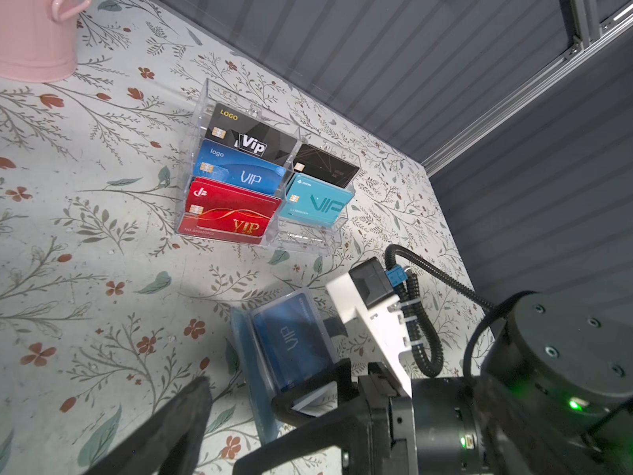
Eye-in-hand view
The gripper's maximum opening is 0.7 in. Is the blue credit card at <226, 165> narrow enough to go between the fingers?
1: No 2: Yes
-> 1: No
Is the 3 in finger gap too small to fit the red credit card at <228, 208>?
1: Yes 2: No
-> 2: No
